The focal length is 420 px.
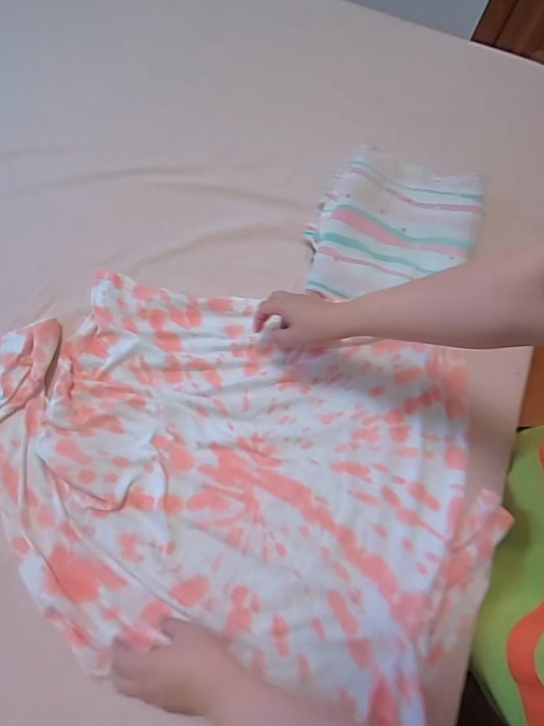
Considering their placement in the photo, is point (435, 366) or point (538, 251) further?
point (435, 366)

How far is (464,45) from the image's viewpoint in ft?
3.036

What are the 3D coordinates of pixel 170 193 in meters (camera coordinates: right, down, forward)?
(-0.186, -0.309, 0.774)

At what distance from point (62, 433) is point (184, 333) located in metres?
0.237

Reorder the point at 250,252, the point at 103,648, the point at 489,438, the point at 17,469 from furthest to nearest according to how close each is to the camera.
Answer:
1. the point at 250,252
2. the point at 489,438
3. the point at 17,469
4. the point at 103,648

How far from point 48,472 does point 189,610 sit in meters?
0.274

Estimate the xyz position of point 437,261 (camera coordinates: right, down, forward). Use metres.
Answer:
(0.275, -0.168, 0.714)

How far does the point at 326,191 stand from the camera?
0.773 m

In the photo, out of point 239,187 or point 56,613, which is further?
point 239,187

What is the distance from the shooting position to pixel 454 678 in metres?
0.541

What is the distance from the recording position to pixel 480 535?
60.0 centimetres

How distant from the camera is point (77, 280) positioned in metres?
0.713

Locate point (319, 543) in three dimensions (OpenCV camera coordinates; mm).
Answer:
(67, 256, 594)

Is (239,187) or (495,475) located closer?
(495,475)

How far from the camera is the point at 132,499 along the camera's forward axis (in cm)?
60.0

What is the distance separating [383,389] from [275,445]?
19.5 cm

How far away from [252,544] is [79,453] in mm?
281

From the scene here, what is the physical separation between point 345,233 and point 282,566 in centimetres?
53.1

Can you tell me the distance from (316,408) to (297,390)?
41 mm

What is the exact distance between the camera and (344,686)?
534 millimetres

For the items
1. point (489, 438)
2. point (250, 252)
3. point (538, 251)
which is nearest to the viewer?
point (538, 251)

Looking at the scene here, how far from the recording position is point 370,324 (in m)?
0.511

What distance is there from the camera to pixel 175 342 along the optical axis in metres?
0.686
